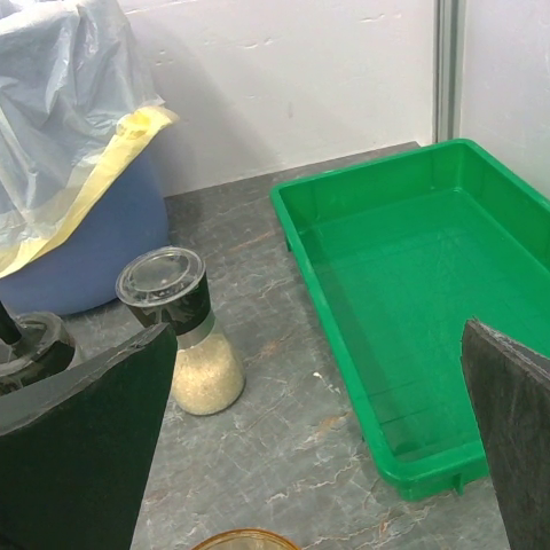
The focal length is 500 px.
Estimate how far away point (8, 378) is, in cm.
32.6
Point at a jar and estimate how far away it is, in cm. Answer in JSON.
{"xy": [163, 281], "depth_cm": 33.7}
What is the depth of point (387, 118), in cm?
71.6
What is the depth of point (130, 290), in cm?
33.5
